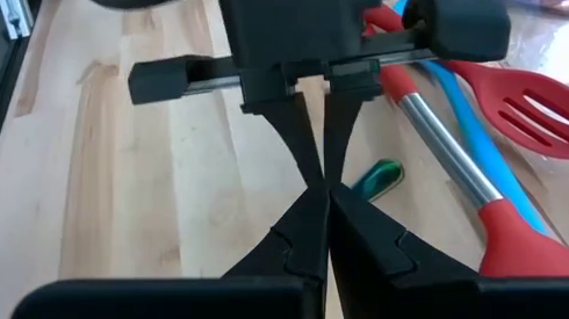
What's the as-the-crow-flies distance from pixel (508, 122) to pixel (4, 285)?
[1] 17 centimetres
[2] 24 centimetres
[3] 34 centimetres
[3] 34 centimetres
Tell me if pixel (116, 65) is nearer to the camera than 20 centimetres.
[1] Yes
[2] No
[2] No
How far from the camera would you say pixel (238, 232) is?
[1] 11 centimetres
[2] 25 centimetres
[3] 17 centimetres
[2] 25 centimetres
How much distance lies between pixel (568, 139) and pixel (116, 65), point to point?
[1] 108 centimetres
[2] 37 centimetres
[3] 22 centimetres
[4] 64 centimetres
[2] 37 centimetres
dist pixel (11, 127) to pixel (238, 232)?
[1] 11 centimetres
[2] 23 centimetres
[2] 23 centimetres
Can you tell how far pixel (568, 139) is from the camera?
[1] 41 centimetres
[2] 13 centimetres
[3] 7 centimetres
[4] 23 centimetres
[4] 23 centimetres
